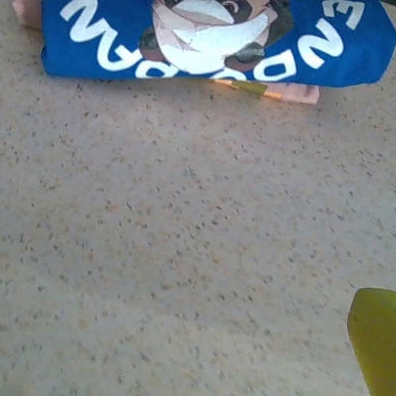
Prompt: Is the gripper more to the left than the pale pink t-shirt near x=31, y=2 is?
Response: no

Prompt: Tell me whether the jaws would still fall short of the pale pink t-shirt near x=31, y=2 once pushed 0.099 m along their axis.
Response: yes

